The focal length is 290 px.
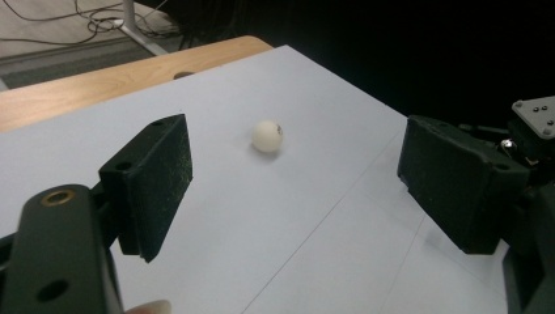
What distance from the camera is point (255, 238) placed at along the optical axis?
0.911 feet

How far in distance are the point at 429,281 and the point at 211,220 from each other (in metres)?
0.24

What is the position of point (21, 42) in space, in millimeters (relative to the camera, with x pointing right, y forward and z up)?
(-1374, 1517, 615)

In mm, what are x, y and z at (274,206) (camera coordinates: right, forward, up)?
(-3, 311, -54)

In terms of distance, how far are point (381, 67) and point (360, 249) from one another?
944mm

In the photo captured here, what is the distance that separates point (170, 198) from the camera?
89mm

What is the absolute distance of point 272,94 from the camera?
0.47 m

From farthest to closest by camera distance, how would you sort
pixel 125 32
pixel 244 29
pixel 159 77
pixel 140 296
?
pixel 125 32 → pixel 244 29 → pixel 159 77 → pixel 140 296

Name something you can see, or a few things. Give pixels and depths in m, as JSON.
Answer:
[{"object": "ball", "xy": [267, 136], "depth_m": 0.343}]

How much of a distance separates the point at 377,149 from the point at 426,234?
0.15 m

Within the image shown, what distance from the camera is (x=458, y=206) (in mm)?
80

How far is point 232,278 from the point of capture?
245 millimetres

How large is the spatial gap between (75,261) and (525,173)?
3.91 inches

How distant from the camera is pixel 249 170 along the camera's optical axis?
0.34m

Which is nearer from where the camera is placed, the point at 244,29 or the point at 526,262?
the point at 526,262

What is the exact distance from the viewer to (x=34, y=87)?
0.38m

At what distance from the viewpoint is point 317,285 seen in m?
0.26

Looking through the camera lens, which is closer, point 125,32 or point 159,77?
point 159,77
